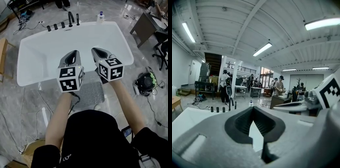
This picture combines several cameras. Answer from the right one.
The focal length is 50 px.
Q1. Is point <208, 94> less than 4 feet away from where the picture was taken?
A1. No

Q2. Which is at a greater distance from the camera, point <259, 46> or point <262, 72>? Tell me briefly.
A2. Probably point <262, 72>.

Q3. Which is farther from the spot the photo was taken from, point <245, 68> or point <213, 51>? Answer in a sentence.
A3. It's point <245, 68>.

